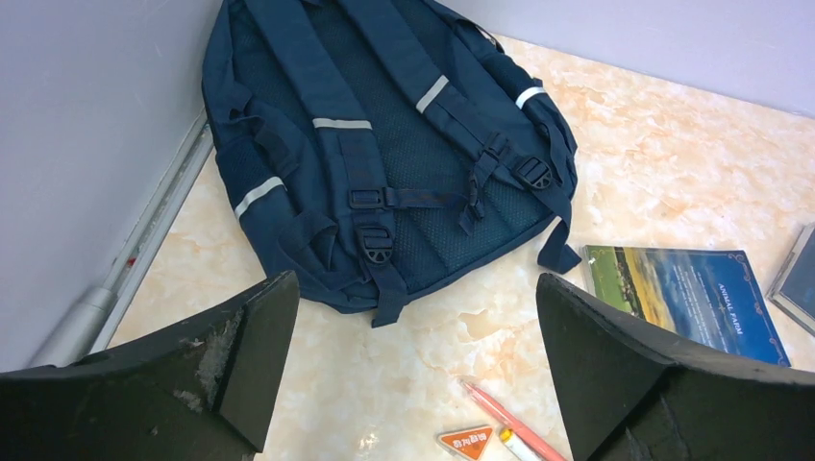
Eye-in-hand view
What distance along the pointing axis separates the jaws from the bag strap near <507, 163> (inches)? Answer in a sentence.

Depth-wise, along the approach, the bag strap near <507, 163> lies in front of the fingers by 10.0 inches.

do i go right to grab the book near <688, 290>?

yes

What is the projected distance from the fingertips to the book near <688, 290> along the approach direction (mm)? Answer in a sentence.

The remaining forward travel before the fingers are even with the book near <688, 290> is 166 millimeters.

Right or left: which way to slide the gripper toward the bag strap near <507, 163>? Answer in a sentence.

Compared with the jaws, the bag strap near <507, 163> is off to the right.

